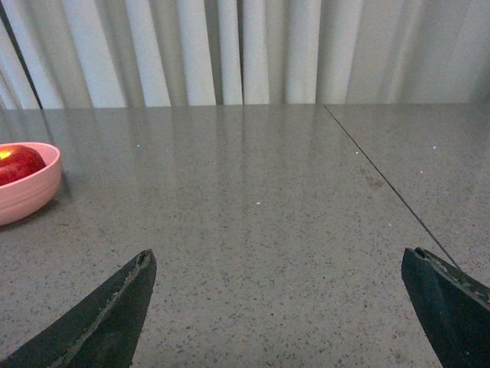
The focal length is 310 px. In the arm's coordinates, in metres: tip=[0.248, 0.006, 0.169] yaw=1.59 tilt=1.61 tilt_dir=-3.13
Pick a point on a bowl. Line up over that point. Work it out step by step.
Bowl: pixel (27, 192)
Spot straight below the gripper: below the picture
Error right in the picture ≈ -0.227 m
Error up in the picture ≈ 0.182 m
Picture right, in the arm's axes = (cos(yaw), sin(yaw)) = (cos(1.59), sin(1.59)) = (-0.019, 1.000)
Picture up, in the arm's axes = (-sin(yaw), cos(yaw)) = (-1.000, -0.019)
Move = error right · picture right + error up · picture up = -0.227 · (-0.019, 1.000) + 0.182 · (-1.000, -0.019) = (-0.178, -0.230) m
Goal = tip + move = (0.248, 0.006) + (-0.178, -0.230) = (0.070, -0.224) m
Distance to move = √((-0.178)² + (-0.230)²) = 0.291 m
Lined up before the move (within 0.02 m)? 0.291 ≥ 0.02, so no
